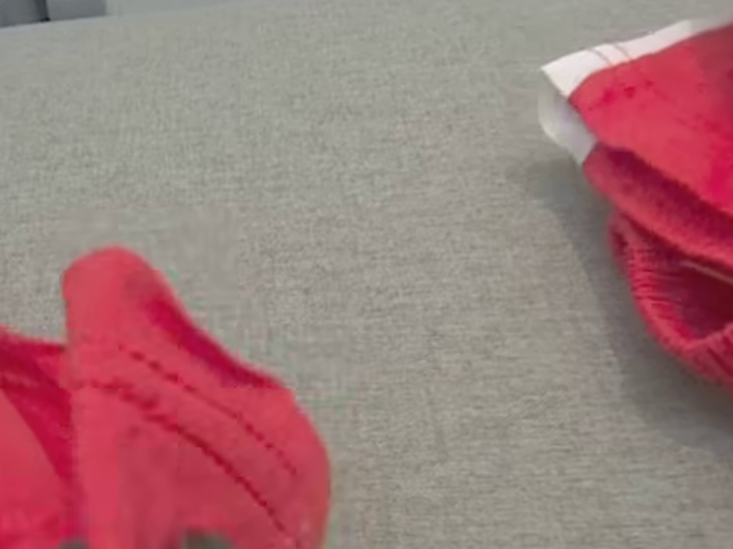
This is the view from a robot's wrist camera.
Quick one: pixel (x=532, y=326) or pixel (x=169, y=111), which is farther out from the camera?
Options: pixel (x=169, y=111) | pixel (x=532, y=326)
pixel (x=169, y=111)
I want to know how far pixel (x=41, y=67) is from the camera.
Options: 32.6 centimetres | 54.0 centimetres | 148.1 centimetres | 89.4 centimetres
32.6 centimetres
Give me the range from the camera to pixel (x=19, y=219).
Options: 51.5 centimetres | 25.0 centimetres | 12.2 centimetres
25.0 centimetres
